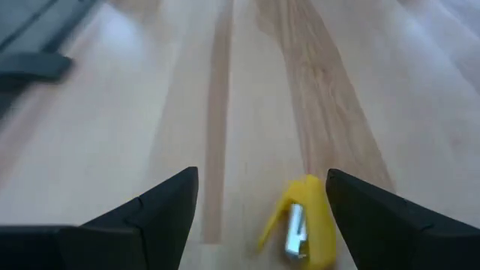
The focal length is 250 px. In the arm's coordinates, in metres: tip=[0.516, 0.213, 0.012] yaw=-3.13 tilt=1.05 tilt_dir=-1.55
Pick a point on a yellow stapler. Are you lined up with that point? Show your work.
Yellow stapler: at (301, 223)
Spot straight below the gripper: (262, 198)
Offset right in the picture ≈ 0.015 m
Offset up in the picture ≈ -0.018 m
Picture right, in the arm's axes = (cos(yaw), sin(yaw)) = (cos(-3.13), sin(-3.13)) = (-1.000, -0.012)
Picture up, in the arm's axes = (-sin(yaw), cos(yaw)) = (0.012, -1.000)
Move = offset right × picture right + offset up × picture up = 0.015 × (-1.000, -0.012) + (-0.018) × (0.012, -1.000) = (-0.015, 0.018) m
New position = tip + move = (0.516, 0.213) + (-0.015, 0.018) = (0.501, 0.231) m
Length of the move = √((-0.015)² + 0.018²) = 0.023 m
Lined up (within 0.02 m)? 0.023 ≥ 0.02, so no
